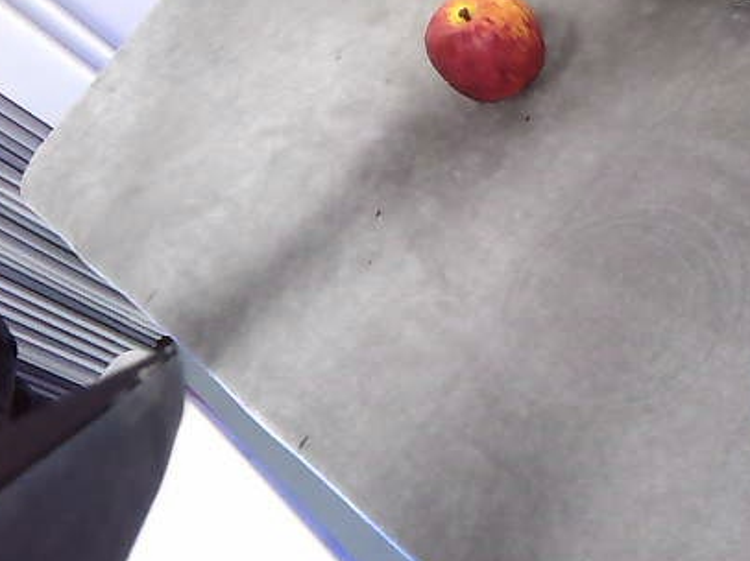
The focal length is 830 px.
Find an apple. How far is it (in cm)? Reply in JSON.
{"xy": [484, 43], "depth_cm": 51.6}
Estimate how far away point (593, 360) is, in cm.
43.3
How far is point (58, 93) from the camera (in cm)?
146.4
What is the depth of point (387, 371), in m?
0.497
